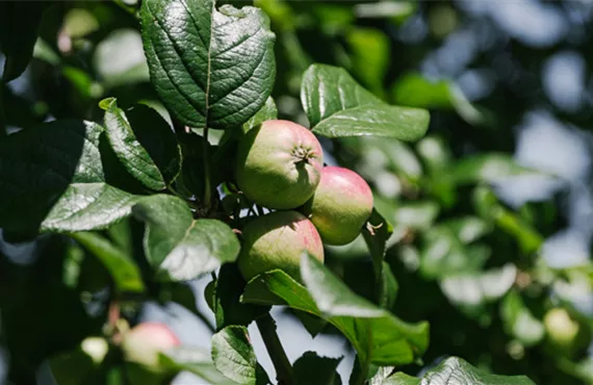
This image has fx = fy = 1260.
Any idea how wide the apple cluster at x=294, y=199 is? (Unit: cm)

5.8 centimeters

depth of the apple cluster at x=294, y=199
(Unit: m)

0.639 meters

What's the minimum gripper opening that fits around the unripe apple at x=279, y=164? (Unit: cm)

4.4 centimeters

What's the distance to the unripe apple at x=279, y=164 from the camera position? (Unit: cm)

62.9 centimeters

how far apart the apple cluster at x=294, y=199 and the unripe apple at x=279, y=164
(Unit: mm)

21 millimeters

